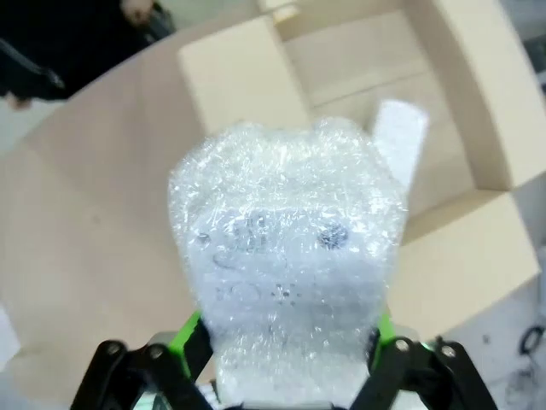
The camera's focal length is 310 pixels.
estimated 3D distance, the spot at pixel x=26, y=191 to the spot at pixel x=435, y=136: 0.784m
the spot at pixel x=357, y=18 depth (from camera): 0.434m
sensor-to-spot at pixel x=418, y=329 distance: 0.346m
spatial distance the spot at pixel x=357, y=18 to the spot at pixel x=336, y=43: 0.063m
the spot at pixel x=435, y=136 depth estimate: 0.450m
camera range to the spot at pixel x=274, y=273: 0.102m
